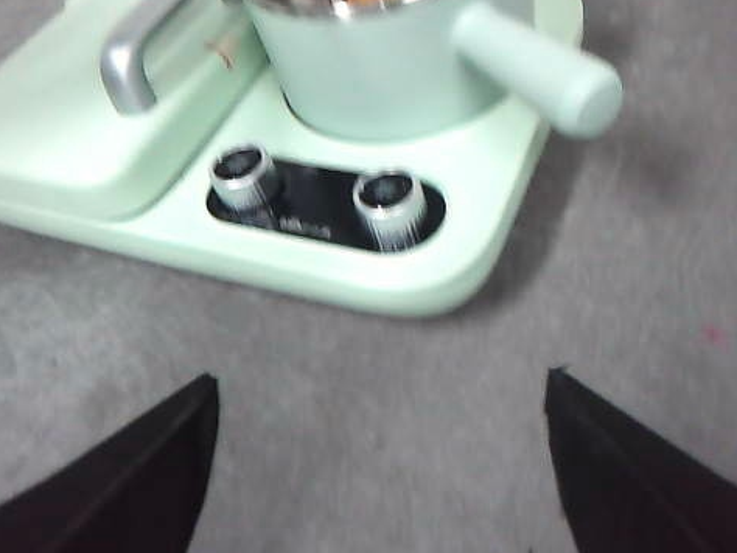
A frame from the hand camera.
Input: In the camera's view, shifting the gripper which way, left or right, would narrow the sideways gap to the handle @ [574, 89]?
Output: right
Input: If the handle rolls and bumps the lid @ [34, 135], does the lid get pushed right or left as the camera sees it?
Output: left
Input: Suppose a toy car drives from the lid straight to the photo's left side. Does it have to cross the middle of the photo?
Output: no
